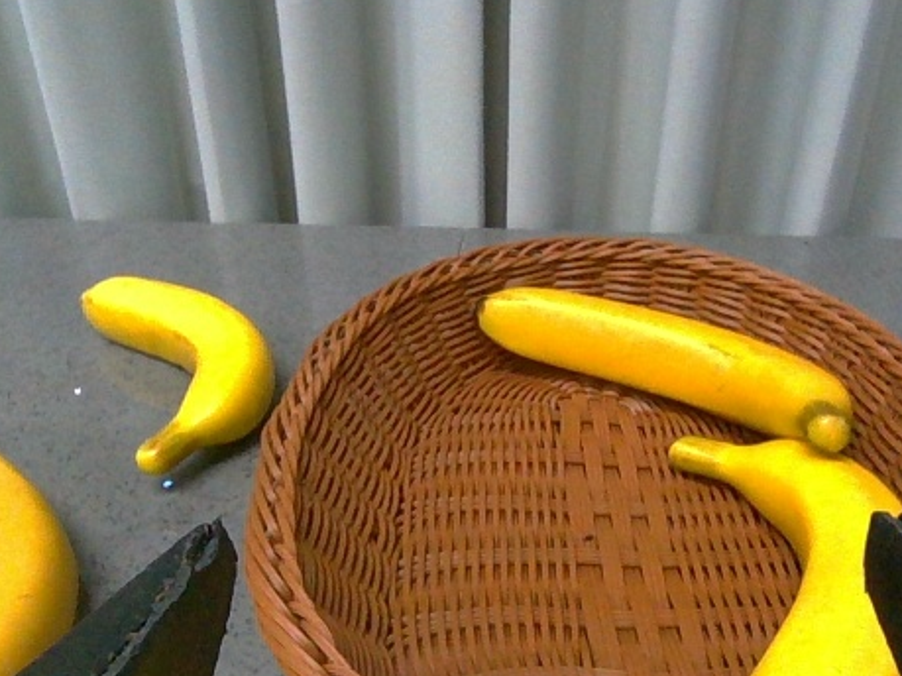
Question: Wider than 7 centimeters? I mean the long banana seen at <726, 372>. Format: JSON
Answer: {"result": false}

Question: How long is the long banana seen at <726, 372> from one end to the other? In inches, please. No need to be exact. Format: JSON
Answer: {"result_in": 7}

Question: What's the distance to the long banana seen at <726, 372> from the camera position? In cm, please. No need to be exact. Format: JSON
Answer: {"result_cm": 34}

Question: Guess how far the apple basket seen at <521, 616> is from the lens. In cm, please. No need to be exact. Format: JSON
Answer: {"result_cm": 27}

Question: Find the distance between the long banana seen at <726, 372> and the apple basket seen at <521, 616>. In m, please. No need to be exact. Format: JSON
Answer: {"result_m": 0.14}

